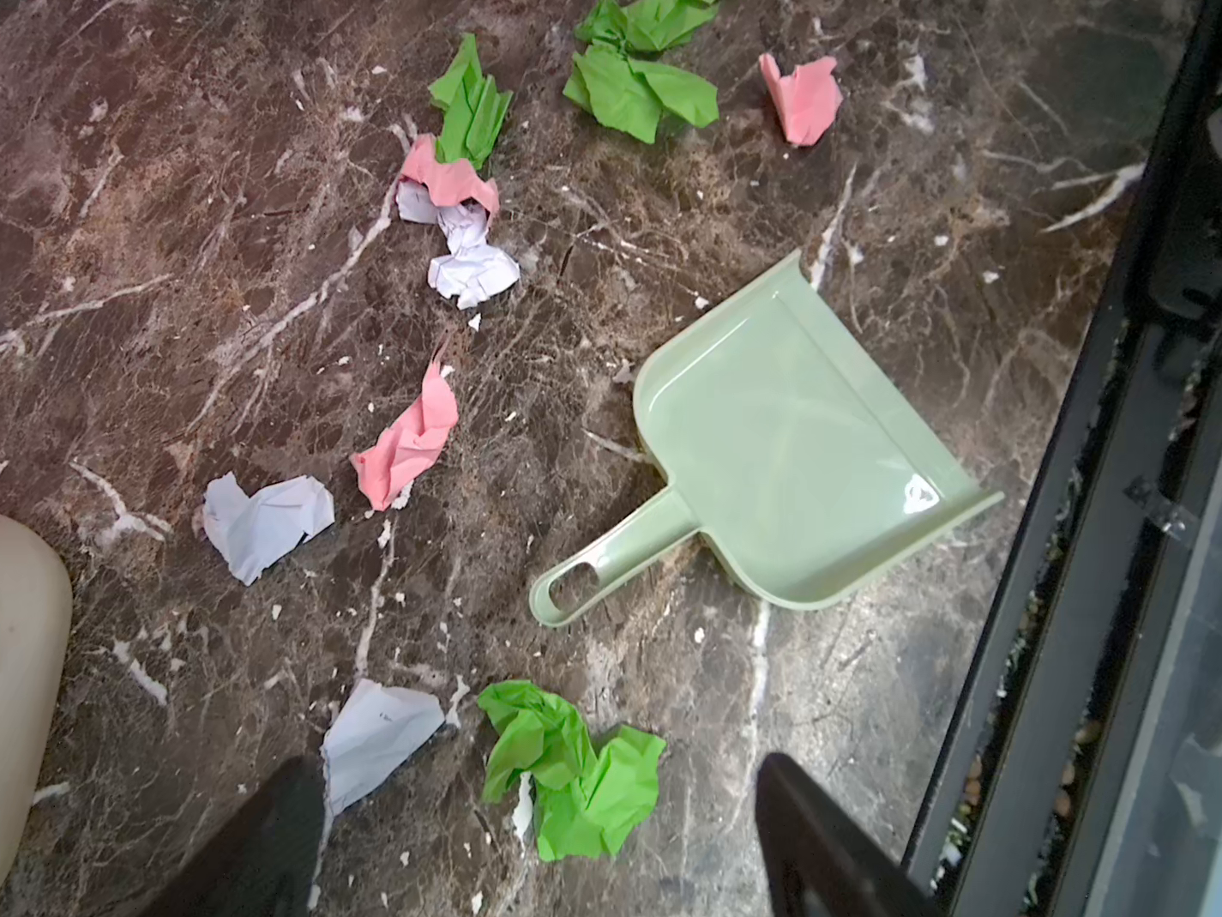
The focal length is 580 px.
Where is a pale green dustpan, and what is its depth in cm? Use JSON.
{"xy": [815, 482], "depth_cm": 25.6}
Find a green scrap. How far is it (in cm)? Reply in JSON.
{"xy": [598, 789], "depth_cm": 22.5}
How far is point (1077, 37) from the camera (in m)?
0.289
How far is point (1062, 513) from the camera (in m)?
0.243
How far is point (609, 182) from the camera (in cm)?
30.1
